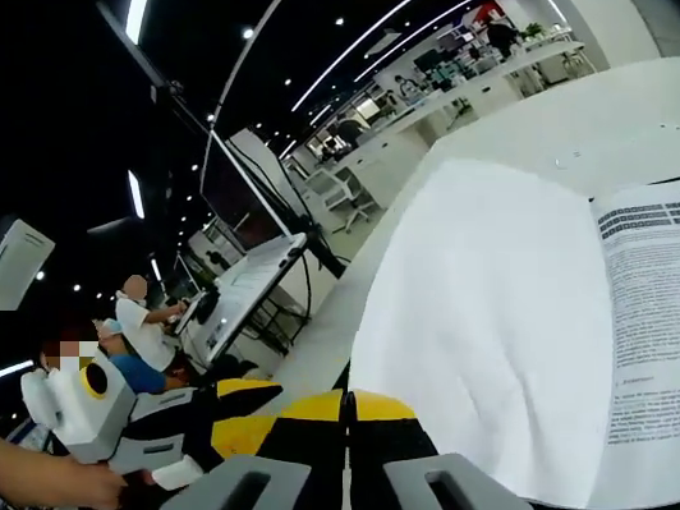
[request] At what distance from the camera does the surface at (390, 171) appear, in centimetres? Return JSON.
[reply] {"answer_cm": 255.3}
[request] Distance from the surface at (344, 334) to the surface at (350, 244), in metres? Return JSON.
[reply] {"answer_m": 2.640}
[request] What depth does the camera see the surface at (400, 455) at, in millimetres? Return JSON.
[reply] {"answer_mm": 62}
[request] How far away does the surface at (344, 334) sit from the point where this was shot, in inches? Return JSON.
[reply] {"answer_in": 15.4}
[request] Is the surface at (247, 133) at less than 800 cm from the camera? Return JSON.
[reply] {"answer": true}
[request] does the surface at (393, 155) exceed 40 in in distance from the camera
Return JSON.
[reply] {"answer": true}
